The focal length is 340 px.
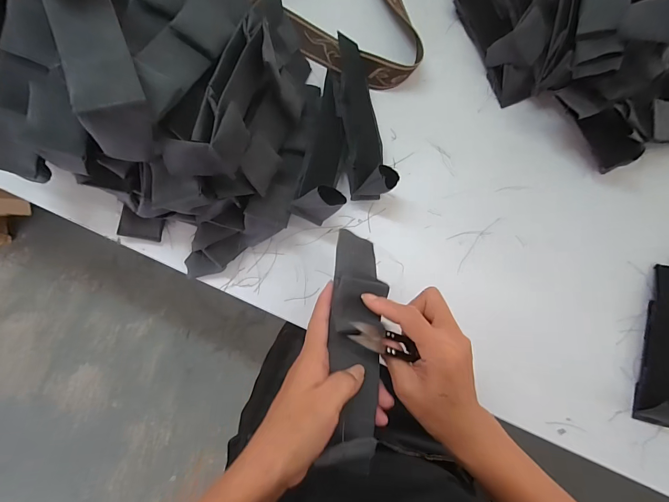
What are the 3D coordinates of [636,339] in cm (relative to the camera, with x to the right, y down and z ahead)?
(39.3, 11.5, 43.8)

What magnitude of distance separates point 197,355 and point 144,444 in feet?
1.148

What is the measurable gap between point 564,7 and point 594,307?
37.2cm

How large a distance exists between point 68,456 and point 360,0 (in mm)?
1580

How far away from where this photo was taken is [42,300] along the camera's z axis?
3.790 feet

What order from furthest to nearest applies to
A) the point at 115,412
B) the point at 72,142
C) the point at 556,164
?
1. the point at 115,412
2. the point at 556,164
3. the point at 72,142

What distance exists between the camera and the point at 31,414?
45.04 inches

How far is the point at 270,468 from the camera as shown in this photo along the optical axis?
0.685 ft

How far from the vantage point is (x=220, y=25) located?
1.038 feet

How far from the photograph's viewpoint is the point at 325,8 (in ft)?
1.436

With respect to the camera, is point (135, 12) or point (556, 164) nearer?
point (135, 12)

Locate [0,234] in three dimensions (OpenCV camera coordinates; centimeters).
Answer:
(-107.8, -5.3, 109.0)

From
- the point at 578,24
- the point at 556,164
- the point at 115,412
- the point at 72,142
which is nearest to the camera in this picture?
the point at 72,142

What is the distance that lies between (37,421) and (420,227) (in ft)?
4.800

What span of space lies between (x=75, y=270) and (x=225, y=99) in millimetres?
1179

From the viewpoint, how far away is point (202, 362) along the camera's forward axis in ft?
3.785

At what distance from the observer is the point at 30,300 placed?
1159 mm

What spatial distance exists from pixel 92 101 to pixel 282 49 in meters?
0.216

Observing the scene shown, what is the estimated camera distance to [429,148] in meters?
0.440

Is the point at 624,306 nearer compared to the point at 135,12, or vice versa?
the point at 135,12

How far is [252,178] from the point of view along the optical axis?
0.332 metres

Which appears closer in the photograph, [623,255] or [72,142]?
[72,142]

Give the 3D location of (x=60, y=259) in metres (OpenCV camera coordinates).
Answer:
(-0.922, 0.029, 1.136)
